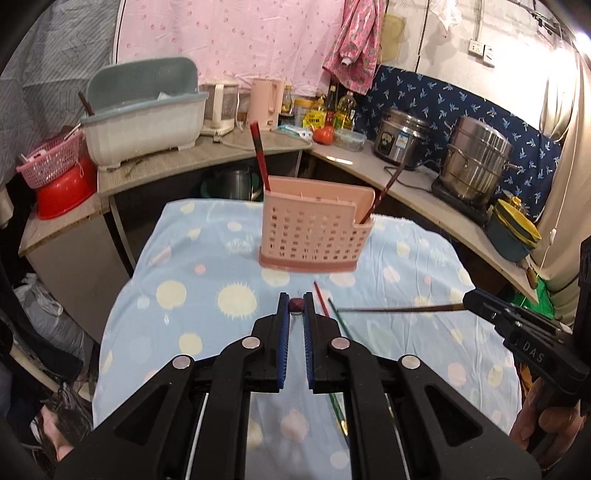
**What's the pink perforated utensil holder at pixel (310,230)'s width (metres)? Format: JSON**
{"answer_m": 0.180}

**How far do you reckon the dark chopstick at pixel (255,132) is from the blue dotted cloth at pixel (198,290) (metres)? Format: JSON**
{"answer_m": 0.252}

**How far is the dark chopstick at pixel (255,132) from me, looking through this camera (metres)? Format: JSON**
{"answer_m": 0.257}

